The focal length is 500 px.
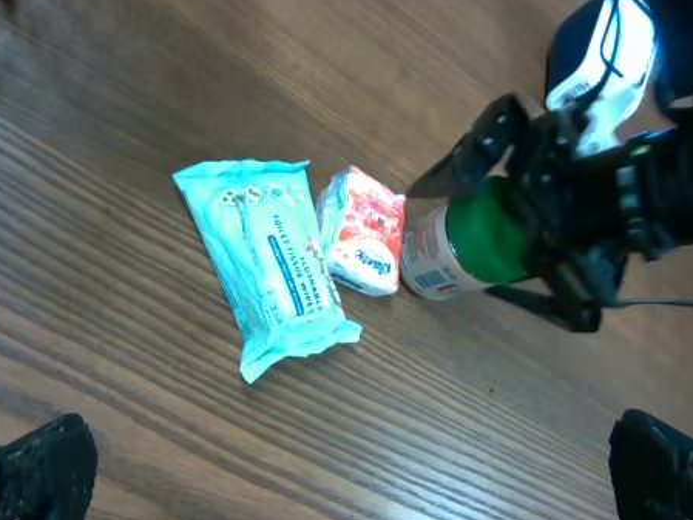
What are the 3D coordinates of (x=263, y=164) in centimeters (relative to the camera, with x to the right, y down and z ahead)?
(-5.0, -5.7, 30.3)

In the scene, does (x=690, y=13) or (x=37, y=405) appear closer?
(x=690, y=13)

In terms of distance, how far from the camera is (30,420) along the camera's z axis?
0.757 ft

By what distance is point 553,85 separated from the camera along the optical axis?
0.512 m

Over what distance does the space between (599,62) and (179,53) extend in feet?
1.284

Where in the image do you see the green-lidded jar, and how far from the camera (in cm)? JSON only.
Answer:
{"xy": [465, 244], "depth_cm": 30.0}

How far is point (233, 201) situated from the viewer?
11.06 inches

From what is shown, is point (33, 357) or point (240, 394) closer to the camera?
point (33, 357)

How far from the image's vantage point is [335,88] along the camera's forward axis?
379 mm

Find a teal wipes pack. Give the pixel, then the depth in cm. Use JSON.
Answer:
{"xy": [267, 267], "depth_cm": 27.3}

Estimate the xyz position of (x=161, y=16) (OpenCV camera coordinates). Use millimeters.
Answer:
(-118, -155, 319)

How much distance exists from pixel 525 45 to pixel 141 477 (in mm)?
534

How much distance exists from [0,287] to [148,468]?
11.3 cm

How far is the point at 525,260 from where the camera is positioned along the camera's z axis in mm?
284

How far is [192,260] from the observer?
28.9 cm

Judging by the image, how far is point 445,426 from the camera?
0.350m

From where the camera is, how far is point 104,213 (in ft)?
0.890

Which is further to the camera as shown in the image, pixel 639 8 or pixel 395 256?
pixel 639 8

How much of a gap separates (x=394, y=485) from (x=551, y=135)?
232 millimetres

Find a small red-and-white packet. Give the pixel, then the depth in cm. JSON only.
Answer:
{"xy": [365, 244], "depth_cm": 31.3}
